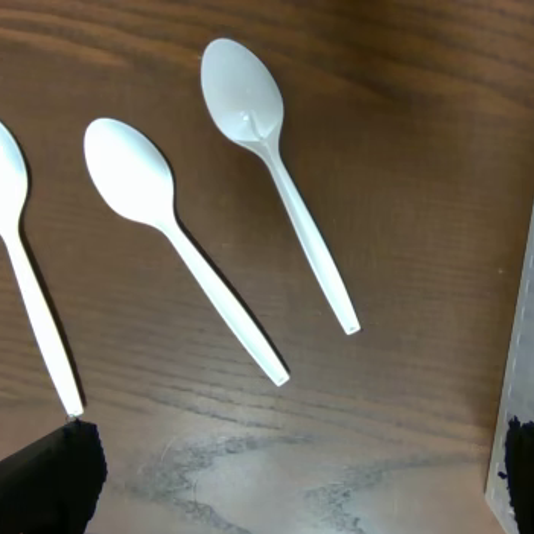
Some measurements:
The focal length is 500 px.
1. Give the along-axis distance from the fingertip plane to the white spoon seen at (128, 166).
184mm.
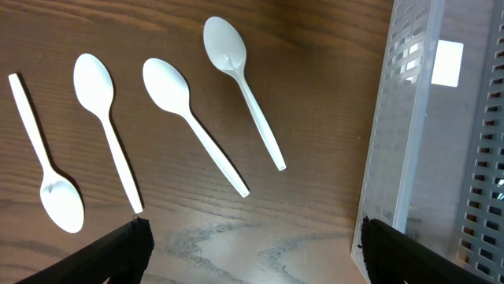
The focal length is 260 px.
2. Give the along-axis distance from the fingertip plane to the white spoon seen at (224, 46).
200mm.
